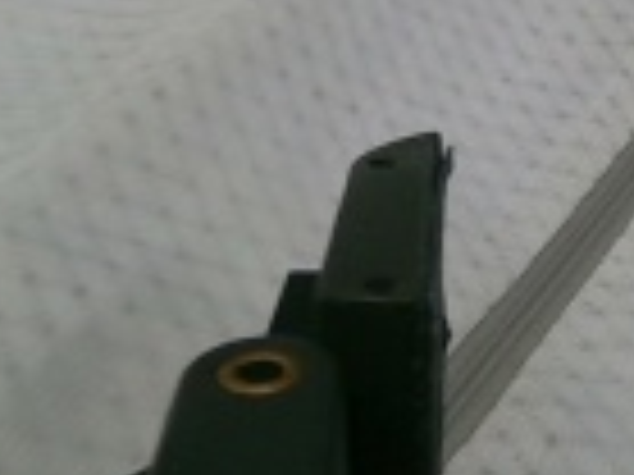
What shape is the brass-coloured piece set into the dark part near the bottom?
It is a round ring with a hole in the middle.
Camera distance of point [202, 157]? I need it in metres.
0.170
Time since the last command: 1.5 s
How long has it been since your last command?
It has been 1.5 s since my last command.
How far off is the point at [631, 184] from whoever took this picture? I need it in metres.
0.178
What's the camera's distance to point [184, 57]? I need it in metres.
0.178
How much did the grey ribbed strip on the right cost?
I can't tell its price from the photo.
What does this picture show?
It shows dark gripper-like parts, one with a brass-coloured ring, in front of a pale, dotted surface with a grey ribbed strip running diagonally on the right.
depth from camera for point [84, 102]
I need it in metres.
0.174
